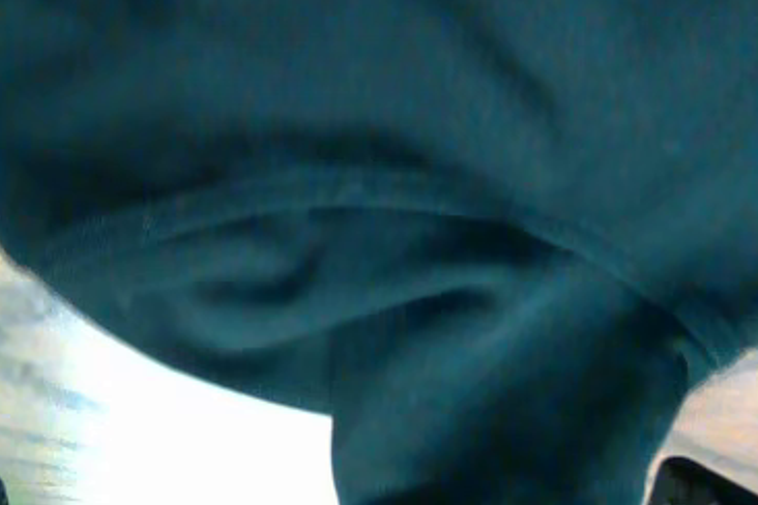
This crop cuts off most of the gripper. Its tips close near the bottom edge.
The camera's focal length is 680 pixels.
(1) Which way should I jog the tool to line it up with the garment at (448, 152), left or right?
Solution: Right
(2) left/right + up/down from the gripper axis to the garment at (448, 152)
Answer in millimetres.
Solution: Right: 32 millimetres and up: 26 millimetres
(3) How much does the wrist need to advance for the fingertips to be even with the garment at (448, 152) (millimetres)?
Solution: ~80 millimetres
